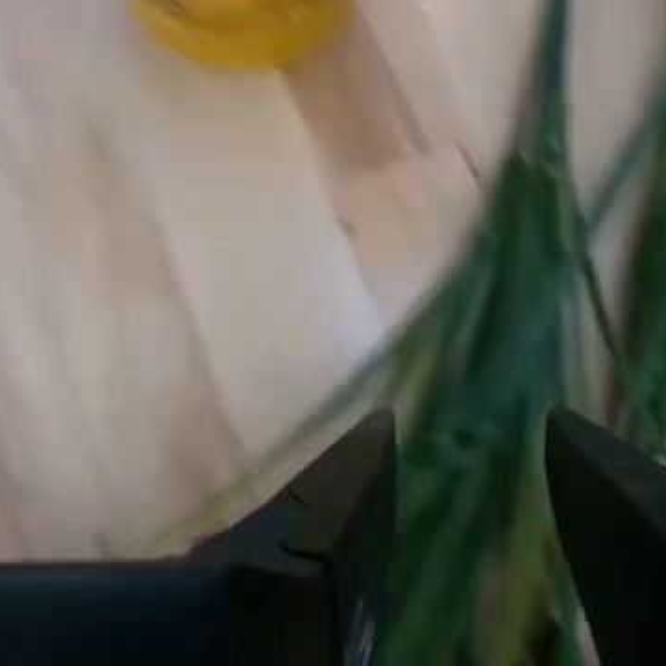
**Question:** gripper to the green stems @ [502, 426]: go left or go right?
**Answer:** right

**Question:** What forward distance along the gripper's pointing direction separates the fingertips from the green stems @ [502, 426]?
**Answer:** 4.0 centimeters

